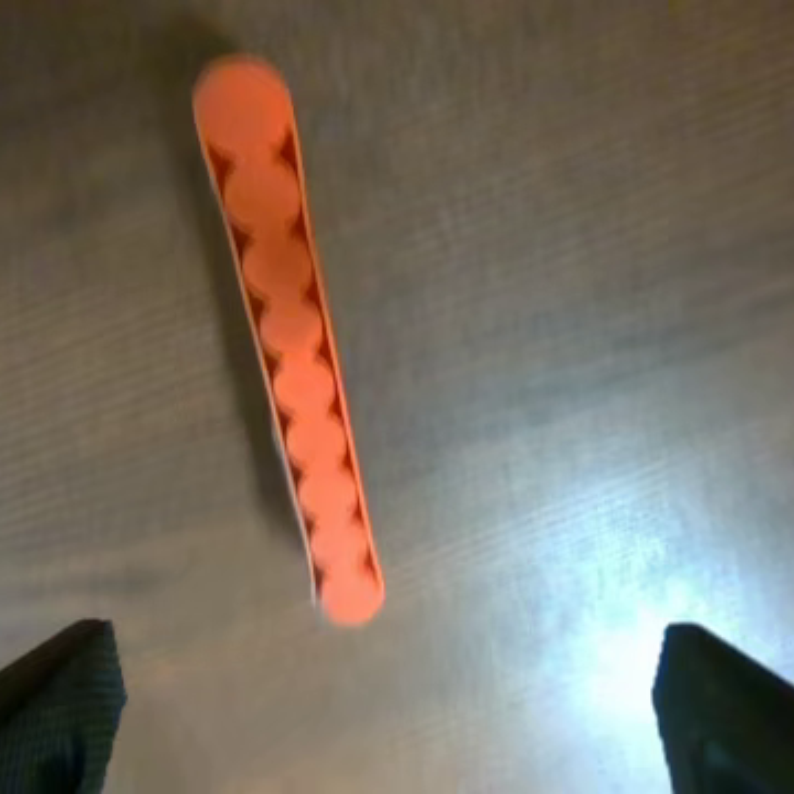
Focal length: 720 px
Q: Give the depth of the long orange plastic bar located at (x=245, y=122) relative to the camera. (in m) Number only.
A: 0.139
Q: aligned with the long orange plastic bar located at (x=245, y=122) within 0.03 m?
A: no
